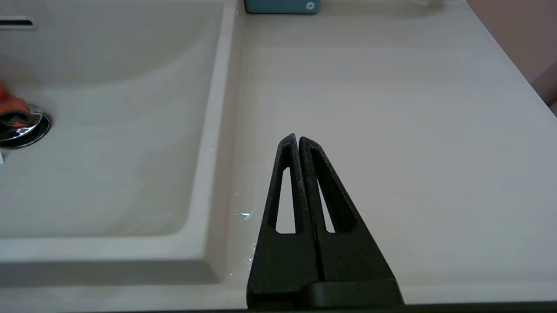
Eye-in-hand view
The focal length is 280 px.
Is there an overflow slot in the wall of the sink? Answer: Yes, there is a slot near the top left corner.
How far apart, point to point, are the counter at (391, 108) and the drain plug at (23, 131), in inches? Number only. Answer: 18.7
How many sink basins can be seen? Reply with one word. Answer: One
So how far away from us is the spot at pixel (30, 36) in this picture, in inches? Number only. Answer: 15.0
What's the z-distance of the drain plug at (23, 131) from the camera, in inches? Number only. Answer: 14.4
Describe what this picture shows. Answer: A black gripper is held over a pale countertop beside a white sink, with a reddish-orange object in the sink at the left edge and part of a teal object at the top.
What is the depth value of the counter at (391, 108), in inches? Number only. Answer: 13.3
